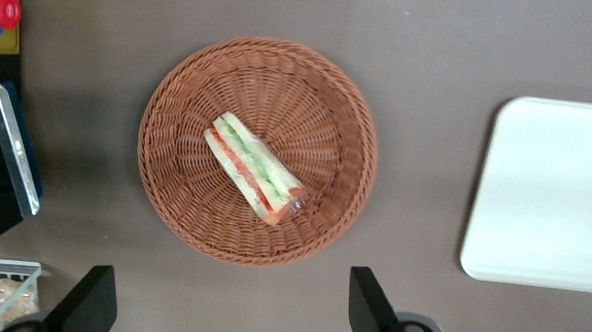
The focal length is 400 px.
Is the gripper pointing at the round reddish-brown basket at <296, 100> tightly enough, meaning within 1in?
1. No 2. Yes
1

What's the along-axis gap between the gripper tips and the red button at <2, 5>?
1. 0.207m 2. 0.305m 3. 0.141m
2

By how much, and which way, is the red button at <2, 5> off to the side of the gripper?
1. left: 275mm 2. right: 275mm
1

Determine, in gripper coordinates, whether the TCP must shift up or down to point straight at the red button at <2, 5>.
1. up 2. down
1

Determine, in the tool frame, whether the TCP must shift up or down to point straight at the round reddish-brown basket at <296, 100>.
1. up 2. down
1

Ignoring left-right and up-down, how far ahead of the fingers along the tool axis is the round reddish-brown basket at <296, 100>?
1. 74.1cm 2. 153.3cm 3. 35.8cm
3

